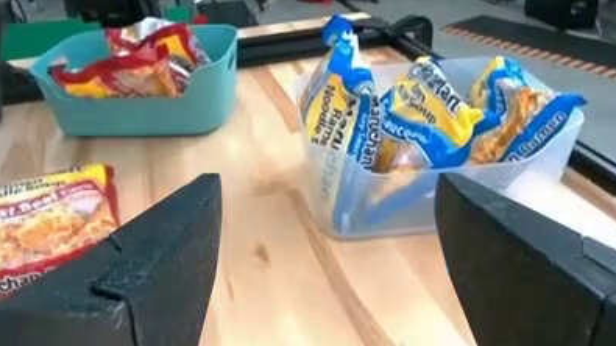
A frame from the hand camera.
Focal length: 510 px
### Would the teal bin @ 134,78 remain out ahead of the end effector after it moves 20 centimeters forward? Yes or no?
Yes.

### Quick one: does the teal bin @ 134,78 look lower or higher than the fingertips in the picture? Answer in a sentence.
In the picture, the teal bin @ 134,78 appears higher than the fingertips.

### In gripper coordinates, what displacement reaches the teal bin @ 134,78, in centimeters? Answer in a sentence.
It's 15.7 centimeters left, 7.7 centimeters down and 35.5 centimeters forward in the gripper's frame.

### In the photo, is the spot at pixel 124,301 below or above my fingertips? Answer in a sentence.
The spot at pixel 124,301 appears below the fingertips in the photo.

